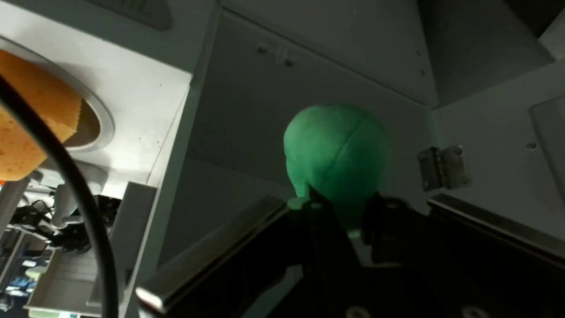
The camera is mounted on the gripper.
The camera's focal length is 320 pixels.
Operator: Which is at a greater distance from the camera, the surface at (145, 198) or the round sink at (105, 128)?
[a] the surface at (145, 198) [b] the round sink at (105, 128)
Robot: b
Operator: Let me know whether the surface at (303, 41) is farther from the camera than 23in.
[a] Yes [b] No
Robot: b
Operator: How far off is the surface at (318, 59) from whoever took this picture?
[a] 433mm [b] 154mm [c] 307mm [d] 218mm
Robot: c
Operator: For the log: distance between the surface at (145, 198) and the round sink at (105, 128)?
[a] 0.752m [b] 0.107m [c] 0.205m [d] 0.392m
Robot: b
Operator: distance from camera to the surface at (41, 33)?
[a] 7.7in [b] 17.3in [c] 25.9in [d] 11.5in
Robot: a
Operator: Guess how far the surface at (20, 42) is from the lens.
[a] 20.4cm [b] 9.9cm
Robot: a
